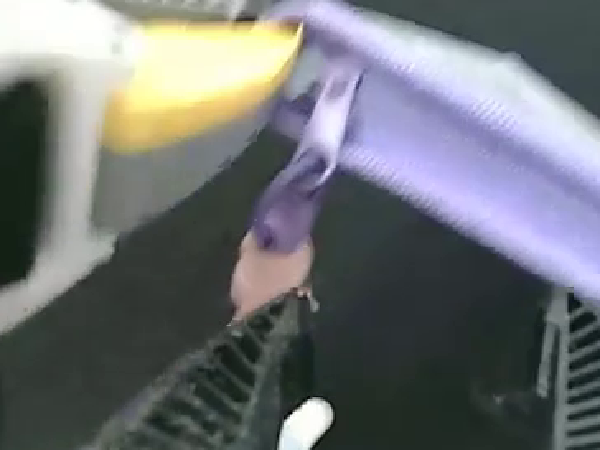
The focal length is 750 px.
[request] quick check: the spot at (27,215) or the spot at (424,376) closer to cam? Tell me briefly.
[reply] The spot at (27,215), it seems.
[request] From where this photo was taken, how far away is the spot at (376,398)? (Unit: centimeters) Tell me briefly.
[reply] About 25.7 cm from the camera.
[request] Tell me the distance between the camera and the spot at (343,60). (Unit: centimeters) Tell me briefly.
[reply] 17.5 cm or so.
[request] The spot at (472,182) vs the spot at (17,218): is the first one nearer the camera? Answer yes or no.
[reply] no
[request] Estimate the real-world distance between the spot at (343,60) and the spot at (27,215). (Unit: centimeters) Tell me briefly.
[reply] Somewhere around 8.4 cm.
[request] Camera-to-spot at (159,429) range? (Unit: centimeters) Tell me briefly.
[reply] Close to 10.1 cm.
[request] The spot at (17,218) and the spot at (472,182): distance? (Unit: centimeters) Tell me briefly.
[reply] Around 10.1 cm, point to point.
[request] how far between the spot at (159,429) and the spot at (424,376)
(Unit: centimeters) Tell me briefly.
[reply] It comes to 17.8 cm.
